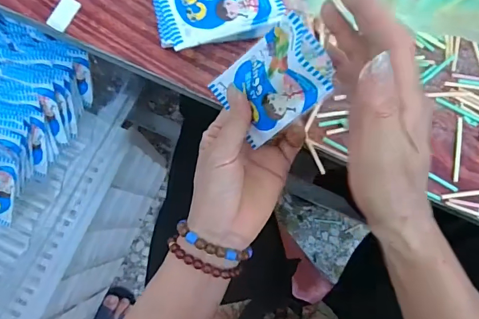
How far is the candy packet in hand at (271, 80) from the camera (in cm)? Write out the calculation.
Edge pixels: (225, 108), (318, 40)
True size ≈ 8.5 cm
Size in the image = √((318 - 225)² + (108 - 40)²) = 115 px
Focal length ≈ 420 px
Depth = focal length · true size / size in the image = 420 · 8.5 / 115 = 31.0 cm
